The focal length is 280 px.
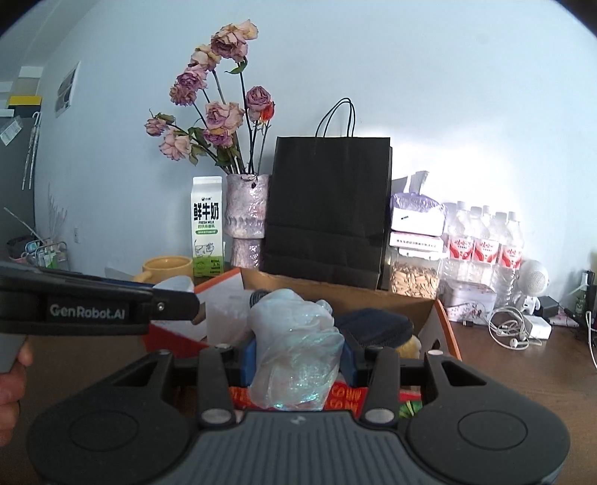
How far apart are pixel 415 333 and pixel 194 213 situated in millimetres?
511

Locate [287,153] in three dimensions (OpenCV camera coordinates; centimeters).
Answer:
(-2.5, -24.9, 56.1)

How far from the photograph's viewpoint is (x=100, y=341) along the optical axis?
32.3 centimetres

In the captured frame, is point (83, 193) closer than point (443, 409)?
No

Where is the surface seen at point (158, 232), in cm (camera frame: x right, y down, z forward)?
(-51.0, -13.3, 91.2)

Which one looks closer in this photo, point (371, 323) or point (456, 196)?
point (371, 323)

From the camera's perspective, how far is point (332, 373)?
117 millimetres

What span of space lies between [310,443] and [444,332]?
0.299m

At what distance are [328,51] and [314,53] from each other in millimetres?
37

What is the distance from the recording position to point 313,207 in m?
0.563

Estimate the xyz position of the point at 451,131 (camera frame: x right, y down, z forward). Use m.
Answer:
(0.342, -0.309, 0.498)

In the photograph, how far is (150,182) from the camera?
878mm

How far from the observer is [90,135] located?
1000mm

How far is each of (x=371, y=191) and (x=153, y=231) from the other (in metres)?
0.799

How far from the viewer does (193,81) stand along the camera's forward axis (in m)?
0.442

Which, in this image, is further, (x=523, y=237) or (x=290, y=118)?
(x=290, y=118)

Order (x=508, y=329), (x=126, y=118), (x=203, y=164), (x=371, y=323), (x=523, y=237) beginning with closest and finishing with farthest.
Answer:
(x=371, y=323) → (x=508, y=329) → (x=523, y=237) → (x=203, y=164) → (x=126, y=118)

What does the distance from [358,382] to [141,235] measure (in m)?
1.090

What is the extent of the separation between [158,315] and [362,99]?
0.643 meters

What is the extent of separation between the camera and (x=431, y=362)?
0.080 meters

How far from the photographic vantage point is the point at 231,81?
657 mm

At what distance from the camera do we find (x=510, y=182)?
470mm

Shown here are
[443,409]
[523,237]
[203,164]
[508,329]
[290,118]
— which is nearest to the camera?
[443,409]
